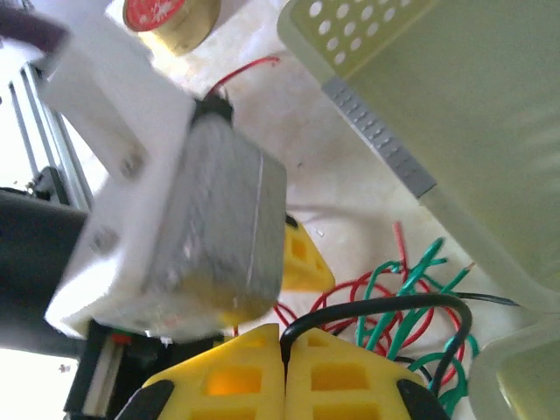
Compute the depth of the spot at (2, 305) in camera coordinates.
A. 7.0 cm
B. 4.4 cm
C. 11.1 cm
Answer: C
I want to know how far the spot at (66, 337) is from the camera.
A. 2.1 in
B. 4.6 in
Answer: B
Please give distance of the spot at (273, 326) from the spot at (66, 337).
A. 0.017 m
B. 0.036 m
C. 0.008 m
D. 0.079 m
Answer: D
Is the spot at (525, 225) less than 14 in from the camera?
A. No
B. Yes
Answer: B
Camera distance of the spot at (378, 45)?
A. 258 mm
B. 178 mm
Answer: A
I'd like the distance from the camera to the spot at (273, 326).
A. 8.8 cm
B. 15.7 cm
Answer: A
